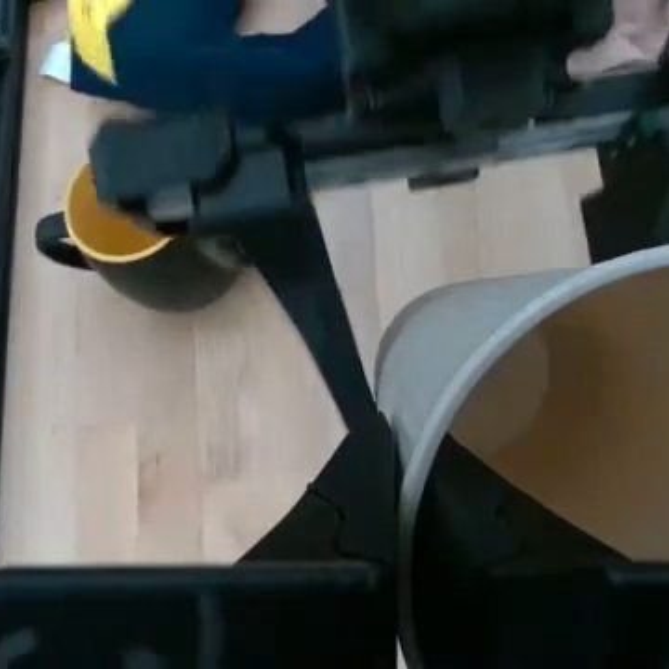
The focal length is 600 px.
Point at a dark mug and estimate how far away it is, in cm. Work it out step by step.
Pixel: (175, 272)
Endpoints: (64, 210), (218, 297)
Apparent size = √((218 - 64)² + (297 - 210)²) = 177 px
Real size ≈ 11.4 cm
Depth = focal length × real size / apparent size = 600 × 11.4 / 177 = 38.6 cm
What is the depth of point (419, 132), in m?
0.157
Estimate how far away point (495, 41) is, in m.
0.140
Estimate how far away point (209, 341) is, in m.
0.457
